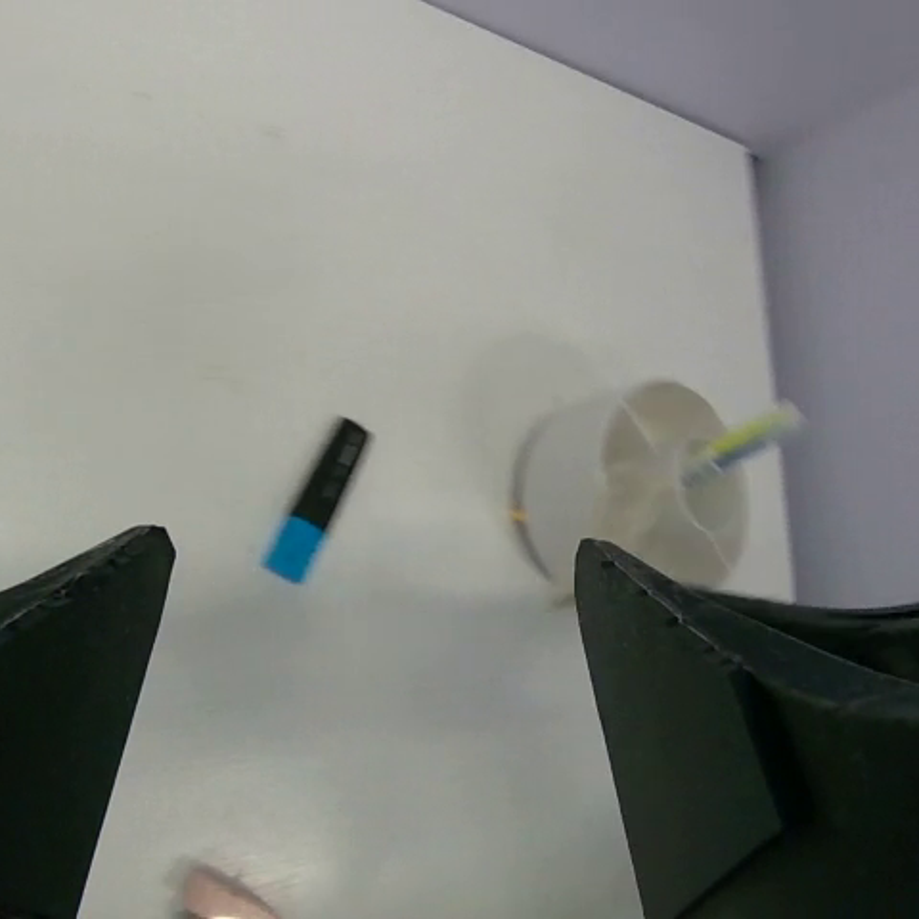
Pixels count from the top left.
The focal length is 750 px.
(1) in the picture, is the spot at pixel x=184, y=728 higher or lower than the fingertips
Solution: Lower
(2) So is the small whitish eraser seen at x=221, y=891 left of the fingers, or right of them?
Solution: Left
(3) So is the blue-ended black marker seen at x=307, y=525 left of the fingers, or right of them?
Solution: Left
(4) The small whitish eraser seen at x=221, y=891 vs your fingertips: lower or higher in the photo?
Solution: Lower
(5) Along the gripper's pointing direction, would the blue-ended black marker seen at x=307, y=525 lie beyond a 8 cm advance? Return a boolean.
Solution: True
